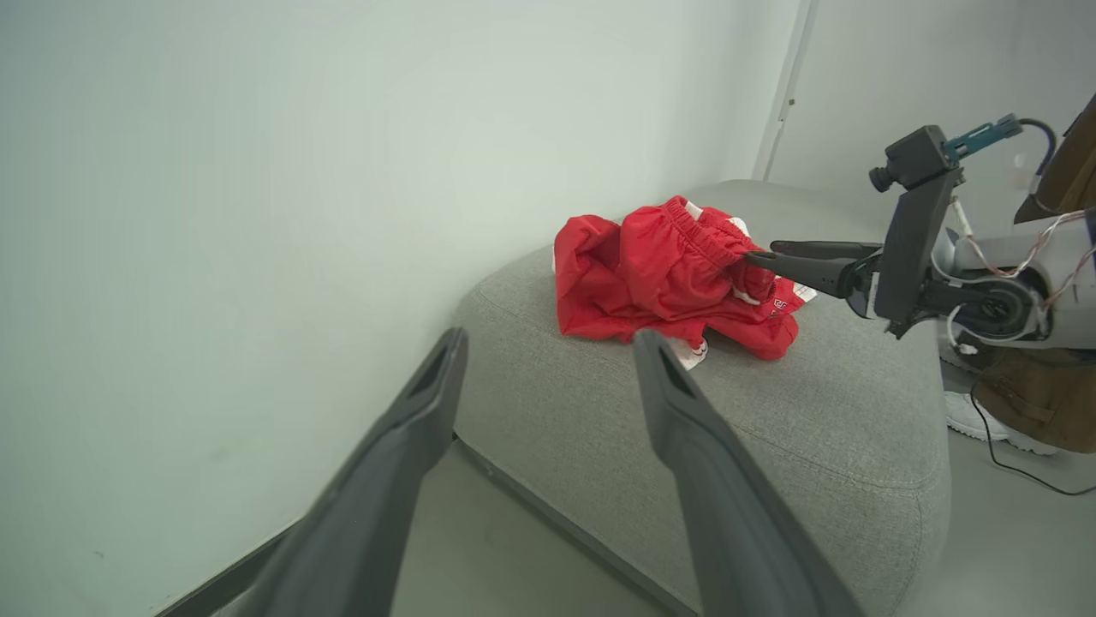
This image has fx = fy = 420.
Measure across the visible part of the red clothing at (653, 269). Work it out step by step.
Real span ~ 22.8 cm
Edge pixels: (554, 257), (792, 286)
Span in the image = sqrt((792 - 554)**2 + (286 - 257)**2) = 240 px
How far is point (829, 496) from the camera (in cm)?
33.0
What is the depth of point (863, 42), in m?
1.142
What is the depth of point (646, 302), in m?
0.375
